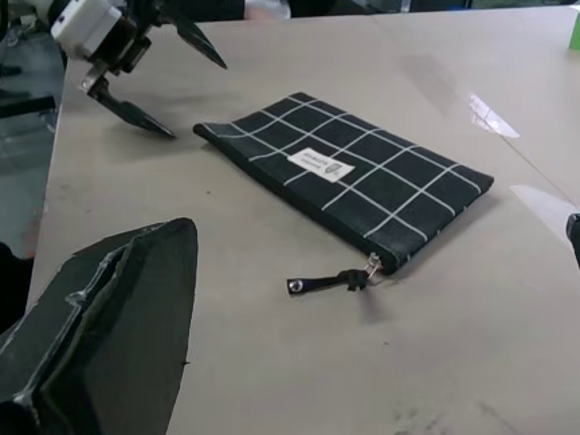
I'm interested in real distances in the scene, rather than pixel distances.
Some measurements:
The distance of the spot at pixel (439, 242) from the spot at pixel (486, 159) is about 12.5 centimetres.
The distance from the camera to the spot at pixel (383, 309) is 29.9 centimetres.
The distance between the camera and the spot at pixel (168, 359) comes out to 8.7 centimetres.
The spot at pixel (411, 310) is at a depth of 29.7 centimetres.
